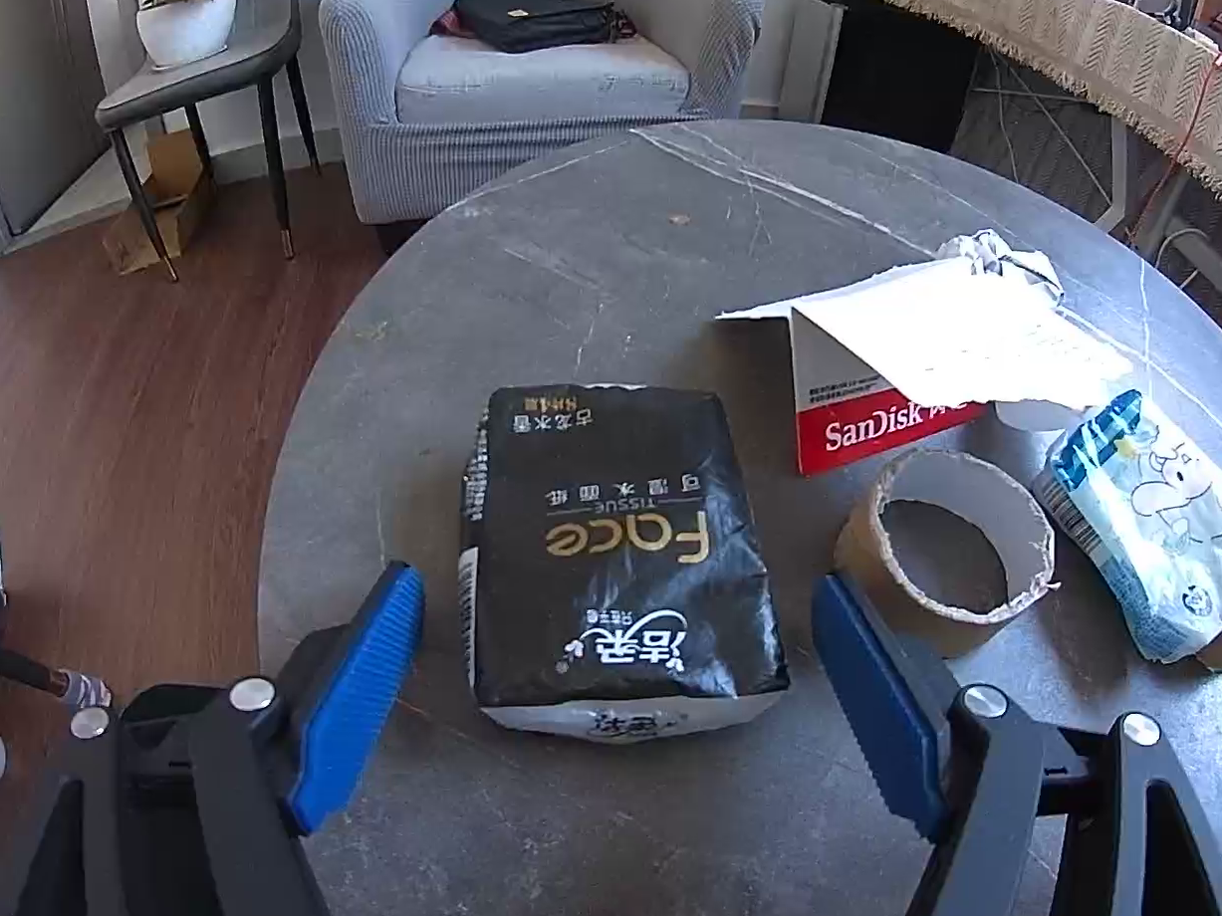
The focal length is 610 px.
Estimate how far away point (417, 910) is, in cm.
7.9
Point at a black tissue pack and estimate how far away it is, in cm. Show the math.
Location: (618, 549)
Edge pixels: (458, 576), (757, 543)
Apparent size = √((757 − 458)² + (576 − 543)²) = 301 px
True size ≈ 5.7 cm
Distance from the camera = focal length × true size / apparent size = 610 × 5.7 / 301 = 11.6 cm
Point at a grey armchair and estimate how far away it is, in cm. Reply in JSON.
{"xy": [540, 50], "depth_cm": 93.7}
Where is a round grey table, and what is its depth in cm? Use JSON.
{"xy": [639, 877], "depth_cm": 8.7}
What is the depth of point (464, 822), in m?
0.092
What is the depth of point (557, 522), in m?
0.114
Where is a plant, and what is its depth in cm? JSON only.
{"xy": [200, 31], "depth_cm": 80.9}
